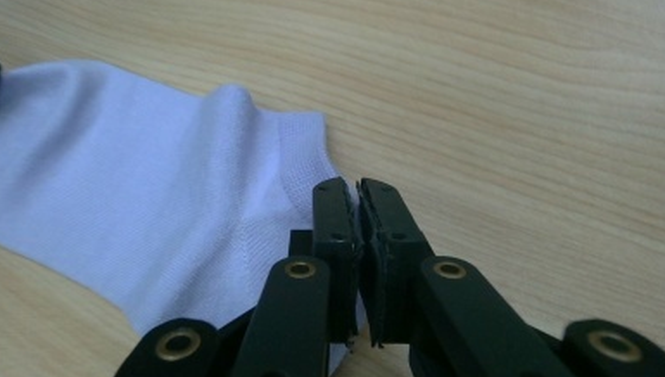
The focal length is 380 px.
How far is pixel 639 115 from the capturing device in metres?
0.138

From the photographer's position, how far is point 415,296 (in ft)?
0.237

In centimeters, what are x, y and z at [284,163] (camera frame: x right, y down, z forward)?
(-1.5, -0.8, 11.4)

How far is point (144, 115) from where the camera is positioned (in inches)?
5.89

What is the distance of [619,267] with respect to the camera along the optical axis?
115 mm

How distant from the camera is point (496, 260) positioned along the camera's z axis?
0.119 metres

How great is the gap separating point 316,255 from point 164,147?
9.6cm

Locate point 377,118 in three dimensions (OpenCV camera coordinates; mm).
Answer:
(17, -27, 145)

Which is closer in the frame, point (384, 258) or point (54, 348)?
point (384, 258)

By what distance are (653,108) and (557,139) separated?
3.8 cm

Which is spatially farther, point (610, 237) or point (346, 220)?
point (610, 237)

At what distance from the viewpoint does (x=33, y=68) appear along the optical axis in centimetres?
15.8

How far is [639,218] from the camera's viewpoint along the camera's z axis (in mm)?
121

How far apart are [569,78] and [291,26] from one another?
0.383ft

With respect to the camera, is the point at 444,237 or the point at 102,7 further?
the point at 102,7

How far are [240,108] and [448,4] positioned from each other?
109mm

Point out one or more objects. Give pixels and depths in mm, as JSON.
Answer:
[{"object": "sock", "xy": [128, 192], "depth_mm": 134}]

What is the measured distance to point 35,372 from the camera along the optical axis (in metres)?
0.111
